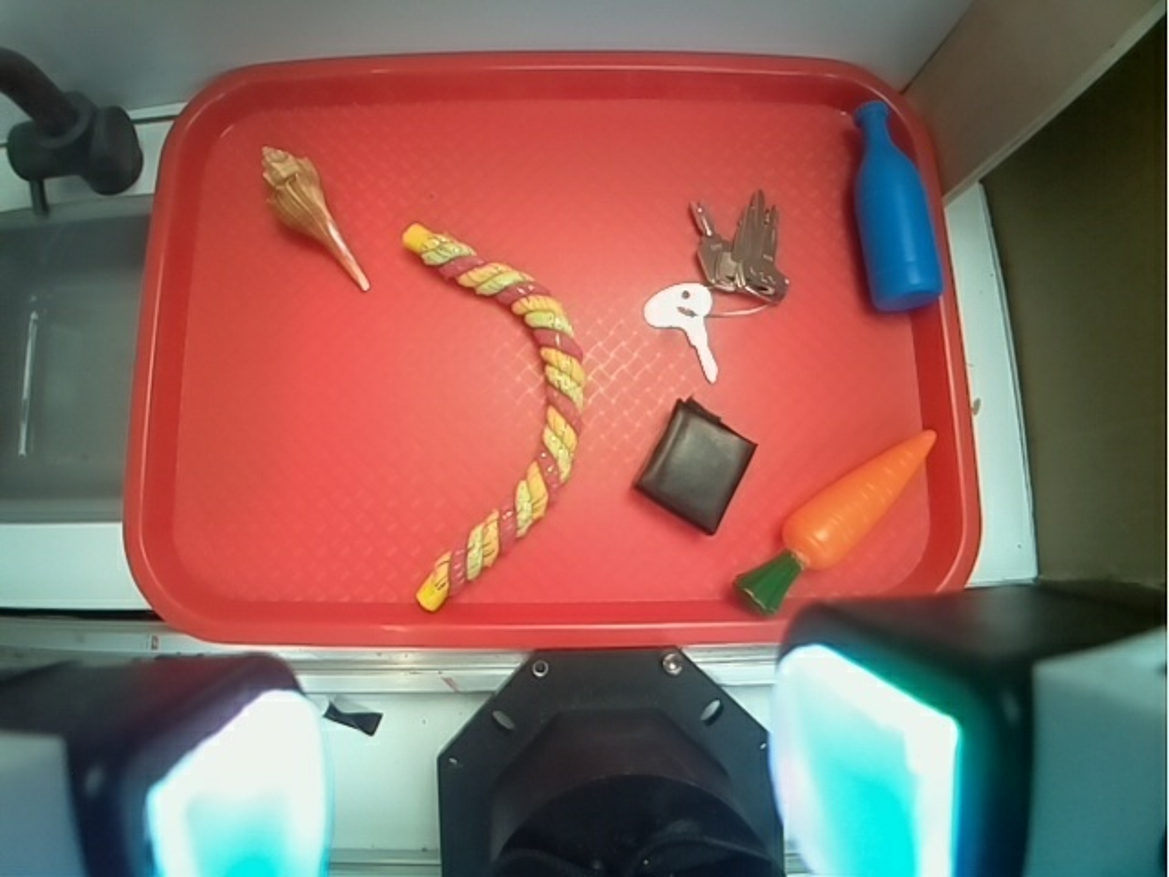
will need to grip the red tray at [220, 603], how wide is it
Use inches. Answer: Roughly 16.4 inches.
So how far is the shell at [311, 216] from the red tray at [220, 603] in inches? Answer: I get 7.8 inches.
